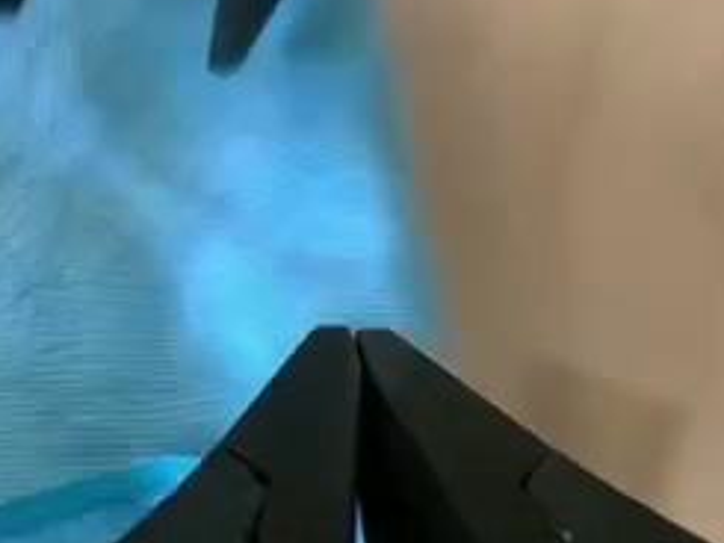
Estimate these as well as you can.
Pixel column 149, row 255 — depth? Report lengths in centimetres. around 19.2 cm
Quick one: pixel column 267, row 494 or pixel column 258, row 240, which is farther out from the camera? pixel column 258, row 240
How far back from the lens is pixel column 214, row 346? Report lengths in centimetres. around 18.5 cm
From where this photo was taken, how far away is pixel column 134, row 90? Report lengths in centimetres. around 20.9 cm
Does pixel column 78, row 343 fall at a range of less than 25 cm from the camera? yes
